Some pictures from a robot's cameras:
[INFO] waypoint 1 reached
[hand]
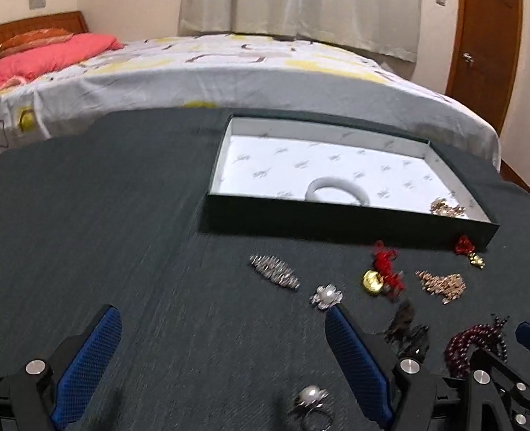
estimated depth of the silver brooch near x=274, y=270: 8 in
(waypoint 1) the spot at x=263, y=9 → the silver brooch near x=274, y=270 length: 75 in
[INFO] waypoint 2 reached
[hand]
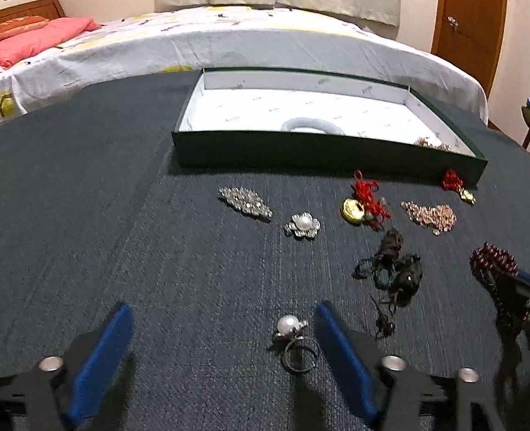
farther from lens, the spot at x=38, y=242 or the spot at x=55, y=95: the spot at x=55, y=95
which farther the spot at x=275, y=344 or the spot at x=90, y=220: the spot at x=90, y=220
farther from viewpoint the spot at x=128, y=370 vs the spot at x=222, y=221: the spot at x=222, y=221
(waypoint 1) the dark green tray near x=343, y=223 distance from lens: 10 in
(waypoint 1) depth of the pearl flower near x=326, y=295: 8 in
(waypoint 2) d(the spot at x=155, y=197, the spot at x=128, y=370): 5 in
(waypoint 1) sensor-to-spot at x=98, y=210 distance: 10 in
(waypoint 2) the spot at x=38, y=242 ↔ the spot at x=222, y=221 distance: 6 in
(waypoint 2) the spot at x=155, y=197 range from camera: 8 in
